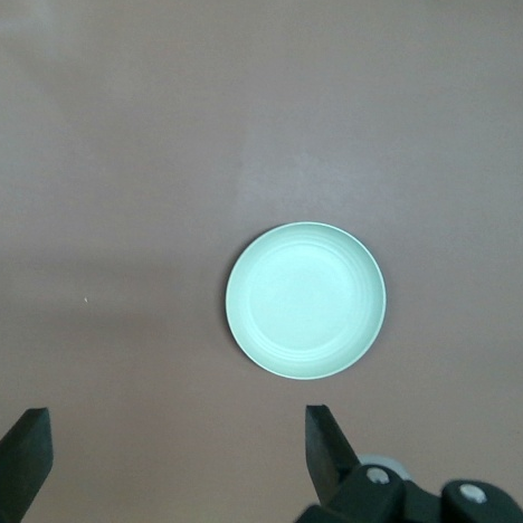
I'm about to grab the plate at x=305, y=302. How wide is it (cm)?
Around 22.5 cm, I'd say.
